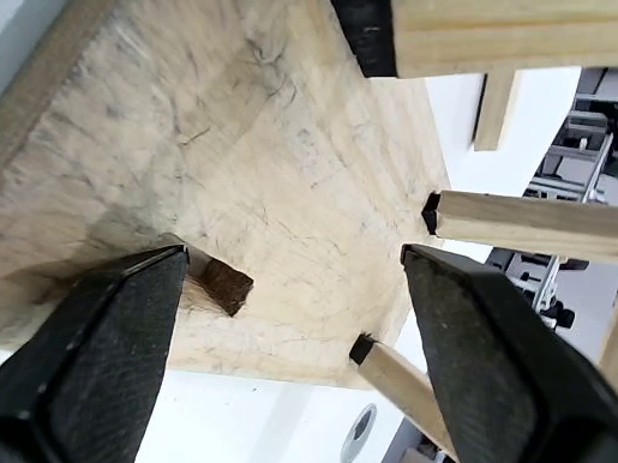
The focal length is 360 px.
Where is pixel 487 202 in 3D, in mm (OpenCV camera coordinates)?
(100, -16, 207)

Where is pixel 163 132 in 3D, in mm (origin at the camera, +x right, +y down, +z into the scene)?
(-32, -22, 80)

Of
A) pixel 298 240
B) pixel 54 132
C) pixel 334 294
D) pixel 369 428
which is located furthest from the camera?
pixel 369 428

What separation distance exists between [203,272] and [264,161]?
0.038m

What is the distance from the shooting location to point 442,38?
10.1 cm

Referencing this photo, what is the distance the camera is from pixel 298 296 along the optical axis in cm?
15.0

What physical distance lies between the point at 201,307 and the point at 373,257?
109 mm

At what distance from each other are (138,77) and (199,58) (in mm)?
15

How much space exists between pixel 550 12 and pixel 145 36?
89 mm

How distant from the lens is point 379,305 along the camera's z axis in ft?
0.751

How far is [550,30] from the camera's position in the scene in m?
0.089

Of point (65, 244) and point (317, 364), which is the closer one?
point (65, 244)

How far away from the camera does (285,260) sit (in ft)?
0.438

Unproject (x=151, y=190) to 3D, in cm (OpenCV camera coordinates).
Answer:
(-3.6, -1.0, 8.3)

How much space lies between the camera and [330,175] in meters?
0.135

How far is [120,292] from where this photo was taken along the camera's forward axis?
0.063 metres

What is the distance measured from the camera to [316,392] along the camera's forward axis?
0.703 feet

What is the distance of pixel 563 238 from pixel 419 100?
0.343ft

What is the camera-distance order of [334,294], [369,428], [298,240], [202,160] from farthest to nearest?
[369,428] → [334,294] → [298,240] → [202,160]

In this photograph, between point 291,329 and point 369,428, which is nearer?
point 291,329

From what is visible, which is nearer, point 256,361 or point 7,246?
point 7,246

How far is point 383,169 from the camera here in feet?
0.549
